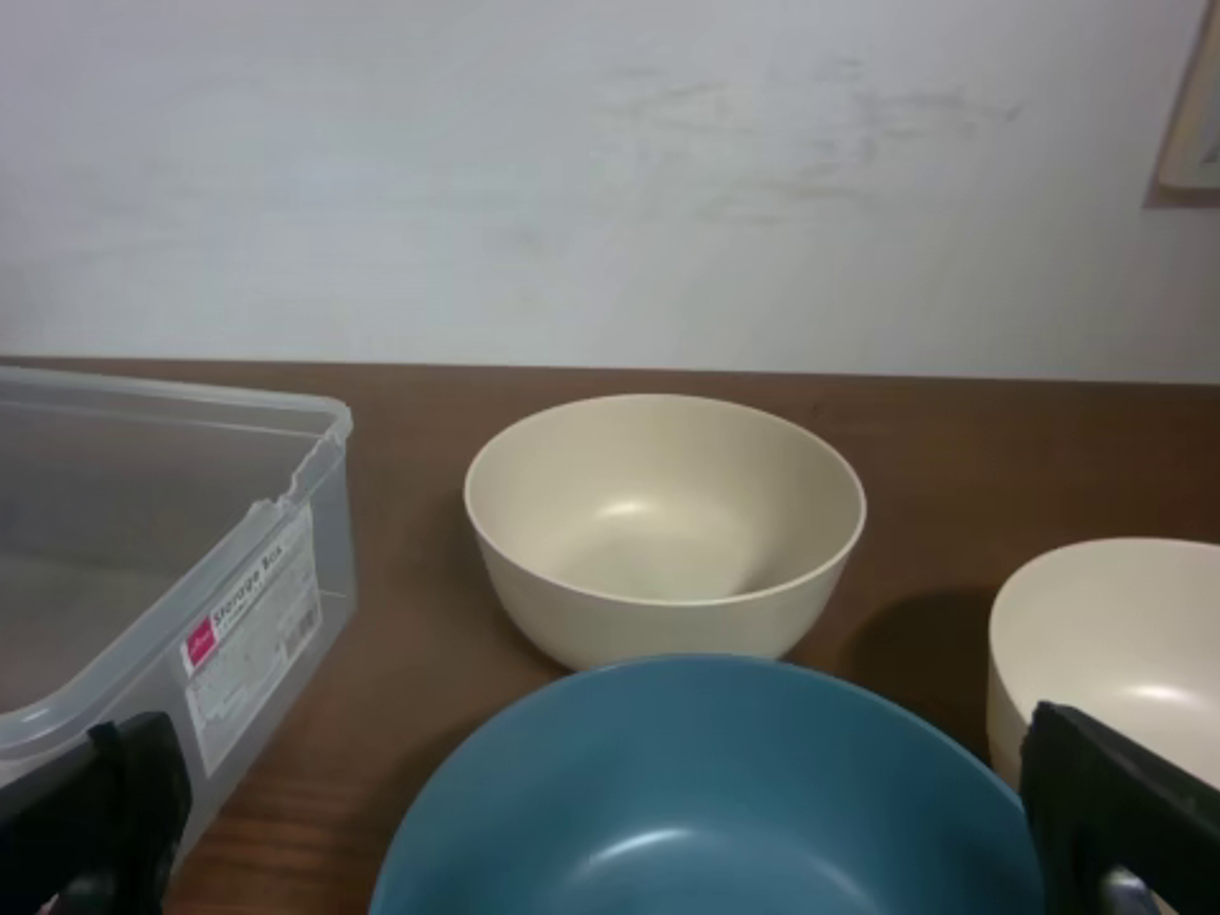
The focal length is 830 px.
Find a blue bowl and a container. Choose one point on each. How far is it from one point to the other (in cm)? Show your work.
Blue bowl: at (710, 786), depth ≈ 26.4 cm
Container: at (128, 504), depth ≈ 37.9 cm
Offset in the image plane ≈ 26.4 cm
Depth offset = 37.9 - 26.4 = 11.5 cm
Distance = sqrt(offset in the image plane^2 + depth offset^2) = sqrt(26.4^2 + 11.5^2) = 28.8 cm
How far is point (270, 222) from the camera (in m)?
0.600
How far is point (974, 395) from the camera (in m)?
0.597
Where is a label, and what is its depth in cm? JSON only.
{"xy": [247, 639], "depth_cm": 27.2}
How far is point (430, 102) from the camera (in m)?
0.554
